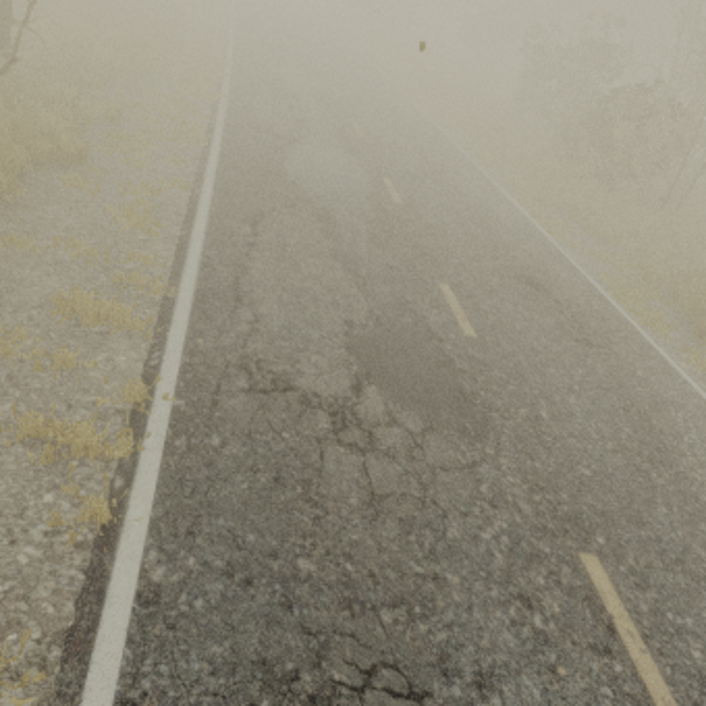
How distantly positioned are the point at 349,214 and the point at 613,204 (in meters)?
9.43

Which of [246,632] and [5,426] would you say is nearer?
[246,632]

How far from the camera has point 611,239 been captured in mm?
16242

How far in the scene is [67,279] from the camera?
7.28 meters

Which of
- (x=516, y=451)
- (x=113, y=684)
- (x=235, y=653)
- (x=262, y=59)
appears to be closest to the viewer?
(x=113, y=684)

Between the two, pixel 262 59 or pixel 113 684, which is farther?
pixel 262 59

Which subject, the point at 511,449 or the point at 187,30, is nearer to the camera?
the point at 511,449

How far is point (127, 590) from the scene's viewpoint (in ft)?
13.7

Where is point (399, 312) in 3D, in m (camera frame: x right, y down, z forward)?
(0.57, -0.55, 8.64)

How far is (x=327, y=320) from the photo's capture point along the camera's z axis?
25.9 feet

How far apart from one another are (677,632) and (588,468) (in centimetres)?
183

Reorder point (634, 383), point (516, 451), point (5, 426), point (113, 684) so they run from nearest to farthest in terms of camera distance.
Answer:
point (113, 684), point (5, 426), point (516, 451), point (634, 383)

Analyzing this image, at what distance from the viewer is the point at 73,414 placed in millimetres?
5514

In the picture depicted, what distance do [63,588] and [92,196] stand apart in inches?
267

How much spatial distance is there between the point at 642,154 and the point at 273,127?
11.5 m

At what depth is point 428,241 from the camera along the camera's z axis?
1138cm

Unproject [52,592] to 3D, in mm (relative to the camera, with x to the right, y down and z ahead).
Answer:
(-1900, 1498, 4115)

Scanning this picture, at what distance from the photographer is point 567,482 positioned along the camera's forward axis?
660 cm

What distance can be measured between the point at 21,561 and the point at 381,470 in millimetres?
2909

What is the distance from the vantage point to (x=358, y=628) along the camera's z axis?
4453 mm

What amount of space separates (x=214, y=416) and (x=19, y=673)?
257 cm

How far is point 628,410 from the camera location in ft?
27.6
